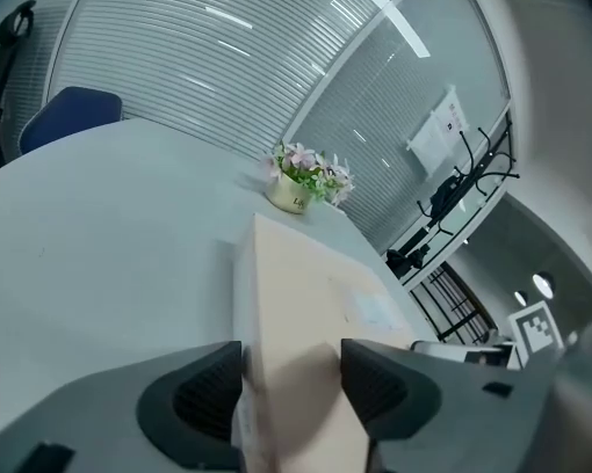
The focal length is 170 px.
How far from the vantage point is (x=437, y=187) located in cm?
97.0

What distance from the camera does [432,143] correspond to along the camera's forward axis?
77.0 cm

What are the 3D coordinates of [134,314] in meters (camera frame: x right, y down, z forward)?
(-0.127, 0.059, 0.098)

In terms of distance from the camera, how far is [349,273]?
0.17 metres

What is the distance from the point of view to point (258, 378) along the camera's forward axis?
72mm

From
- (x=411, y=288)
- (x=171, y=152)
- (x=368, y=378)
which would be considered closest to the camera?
(x=368, y=378)

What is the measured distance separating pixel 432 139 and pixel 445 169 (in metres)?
0.27

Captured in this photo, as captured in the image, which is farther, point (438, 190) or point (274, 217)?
point (438, 190)

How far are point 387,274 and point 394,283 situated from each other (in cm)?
3.9

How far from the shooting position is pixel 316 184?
0.39 metres

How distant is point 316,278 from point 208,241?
5.98 inches

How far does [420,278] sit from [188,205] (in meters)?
2.16

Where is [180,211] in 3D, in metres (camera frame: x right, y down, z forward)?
(-0.163, -0.038, 0.221)

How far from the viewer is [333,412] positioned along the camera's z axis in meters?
0.07

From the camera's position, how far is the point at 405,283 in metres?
1.71

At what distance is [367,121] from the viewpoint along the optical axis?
0.68 metres

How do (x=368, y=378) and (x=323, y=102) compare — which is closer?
(x=368, y=378)

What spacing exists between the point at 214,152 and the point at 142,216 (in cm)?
43.1

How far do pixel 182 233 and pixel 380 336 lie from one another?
9.45 inches

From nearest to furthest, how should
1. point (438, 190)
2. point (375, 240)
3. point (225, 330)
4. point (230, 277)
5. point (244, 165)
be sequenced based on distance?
point (225, 330), point (230, 277), point (244, 165), point (438, 190), point (375, 240)

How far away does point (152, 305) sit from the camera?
11.3cm

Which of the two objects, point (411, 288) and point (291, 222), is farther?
point (411, 288)

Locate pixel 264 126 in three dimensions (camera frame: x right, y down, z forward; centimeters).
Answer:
(-11.8, -41.9, 60.8)
